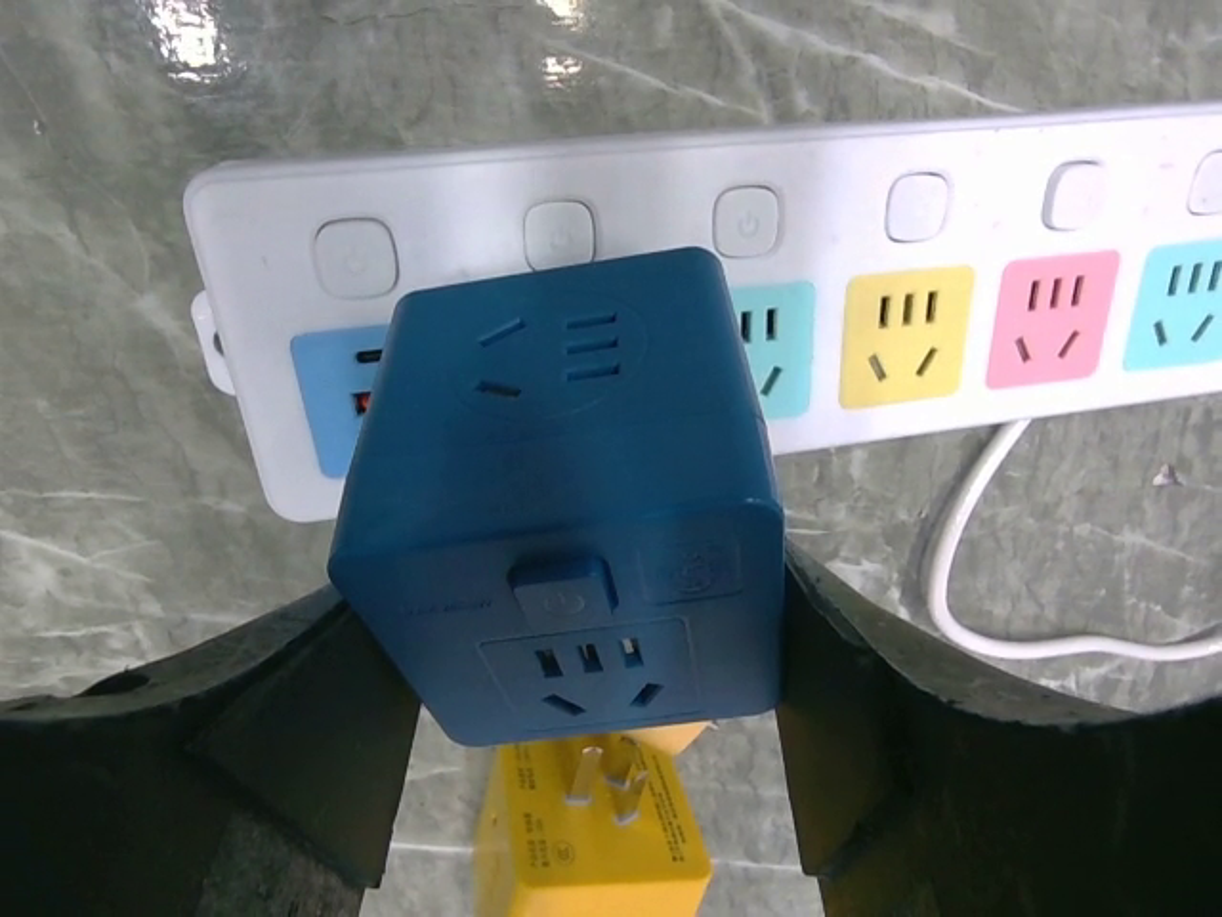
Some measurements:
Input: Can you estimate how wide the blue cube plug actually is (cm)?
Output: 6
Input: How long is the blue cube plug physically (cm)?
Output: 8
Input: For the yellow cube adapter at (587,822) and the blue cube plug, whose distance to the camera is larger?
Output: yellow cube adapter
